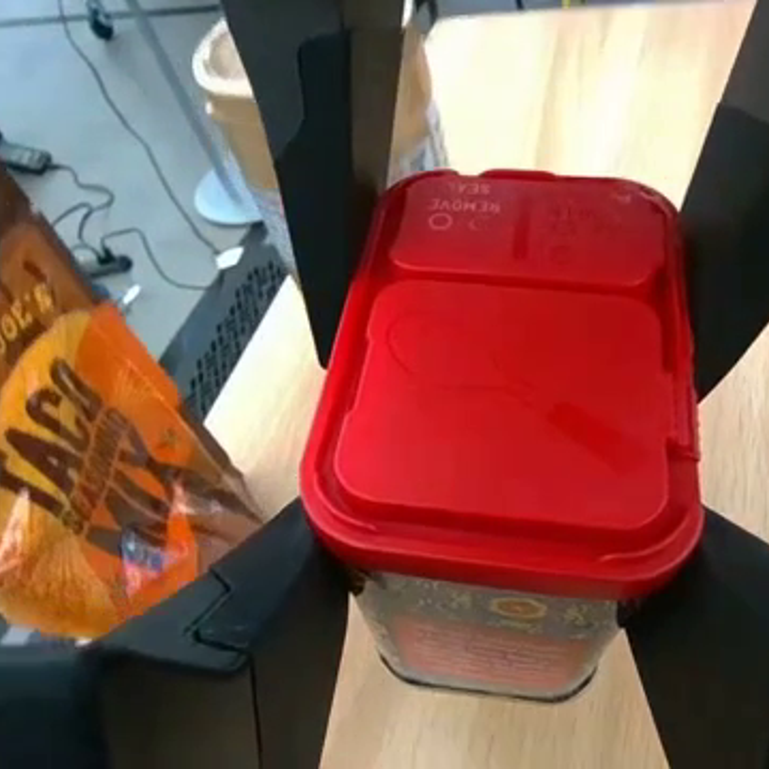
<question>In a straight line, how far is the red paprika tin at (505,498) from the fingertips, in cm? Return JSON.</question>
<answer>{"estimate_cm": 3.6}</answer>
